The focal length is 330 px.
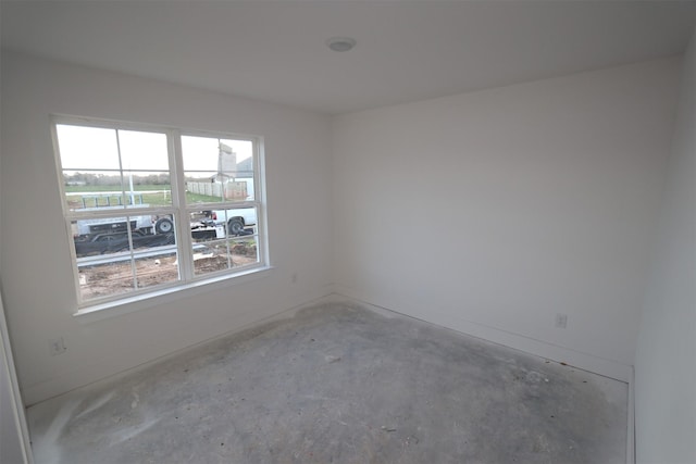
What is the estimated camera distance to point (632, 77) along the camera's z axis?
7.41 feet

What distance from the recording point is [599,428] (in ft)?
6.70

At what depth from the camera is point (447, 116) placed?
125 inches

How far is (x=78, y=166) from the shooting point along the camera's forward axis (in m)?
2.41

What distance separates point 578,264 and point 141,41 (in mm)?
3394

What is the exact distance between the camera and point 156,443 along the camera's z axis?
1940 mm

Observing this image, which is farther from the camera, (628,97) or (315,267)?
(315,267)

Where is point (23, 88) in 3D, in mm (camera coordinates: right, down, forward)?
(-2063, -912, 2080)

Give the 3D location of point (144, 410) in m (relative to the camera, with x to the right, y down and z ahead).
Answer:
(-1.38, 1.21, 2.21)

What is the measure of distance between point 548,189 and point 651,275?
0.91 metres

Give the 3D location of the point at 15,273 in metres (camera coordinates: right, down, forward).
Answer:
(-2.19, 0.27, 2.15)

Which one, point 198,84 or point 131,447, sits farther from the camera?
point 198,84

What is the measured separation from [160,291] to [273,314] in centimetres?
124

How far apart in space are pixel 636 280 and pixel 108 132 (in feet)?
13.6

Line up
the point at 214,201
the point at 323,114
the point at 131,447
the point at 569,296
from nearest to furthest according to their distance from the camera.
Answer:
the point at 131,447
the point at 569,296
the point at 214,201
the point at 323,114

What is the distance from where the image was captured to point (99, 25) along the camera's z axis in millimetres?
1673

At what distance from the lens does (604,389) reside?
2.41m

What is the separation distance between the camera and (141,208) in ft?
9.01

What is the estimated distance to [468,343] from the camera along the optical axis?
3092 mm

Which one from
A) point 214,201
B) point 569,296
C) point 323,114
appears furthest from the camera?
point 323,114

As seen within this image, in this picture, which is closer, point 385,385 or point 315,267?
point 385,385

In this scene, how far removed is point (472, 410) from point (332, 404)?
0.95 metres

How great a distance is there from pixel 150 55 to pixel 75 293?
5.83ft
